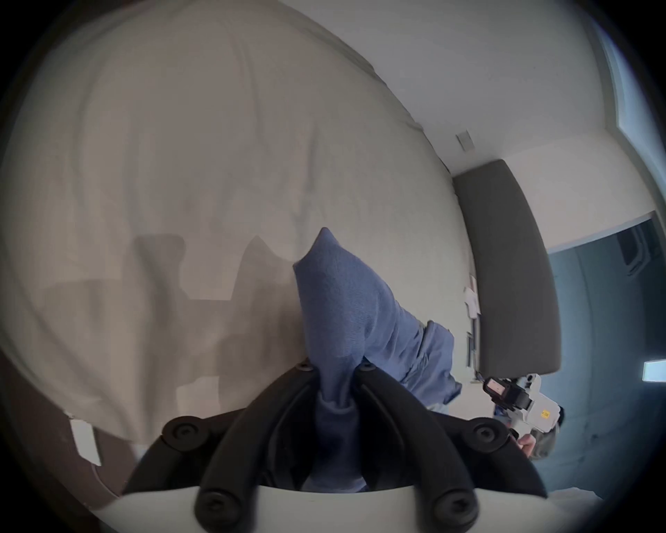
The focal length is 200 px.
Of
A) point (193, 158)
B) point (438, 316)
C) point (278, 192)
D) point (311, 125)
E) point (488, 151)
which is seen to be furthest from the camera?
point (488, 151)

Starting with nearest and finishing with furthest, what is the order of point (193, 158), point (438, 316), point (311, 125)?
point (193, 158) → point (311, 125) → point (438, 316)

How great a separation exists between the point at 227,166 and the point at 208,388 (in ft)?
0.660

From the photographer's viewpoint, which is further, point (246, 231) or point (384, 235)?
point (384, 235)

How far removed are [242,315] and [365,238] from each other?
0.195 meters

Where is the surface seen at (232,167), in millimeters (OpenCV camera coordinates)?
(-102, -101, 166)

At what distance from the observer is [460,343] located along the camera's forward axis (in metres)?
0.514

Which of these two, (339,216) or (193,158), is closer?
(193,158)

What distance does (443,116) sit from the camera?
917 mm

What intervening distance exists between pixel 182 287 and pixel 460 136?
1.643 metres

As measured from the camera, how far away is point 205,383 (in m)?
0.115

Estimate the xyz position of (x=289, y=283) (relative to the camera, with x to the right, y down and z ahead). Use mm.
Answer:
(-42, 15, 188)

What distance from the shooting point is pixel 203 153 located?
14.5 centimetres

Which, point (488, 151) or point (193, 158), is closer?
point (193, 158)

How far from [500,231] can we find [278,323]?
1400 mm

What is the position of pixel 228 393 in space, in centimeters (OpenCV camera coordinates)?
(-8.5, 10.2, 12.3)

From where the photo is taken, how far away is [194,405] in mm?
101

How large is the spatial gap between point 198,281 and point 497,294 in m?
1.315

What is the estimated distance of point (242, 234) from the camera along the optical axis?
0.164m

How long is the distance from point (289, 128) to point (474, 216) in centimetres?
141.4

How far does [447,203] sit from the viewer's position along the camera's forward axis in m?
0.815

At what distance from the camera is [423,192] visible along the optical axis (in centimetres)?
55.6

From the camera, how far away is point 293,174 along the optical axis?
0.712ft
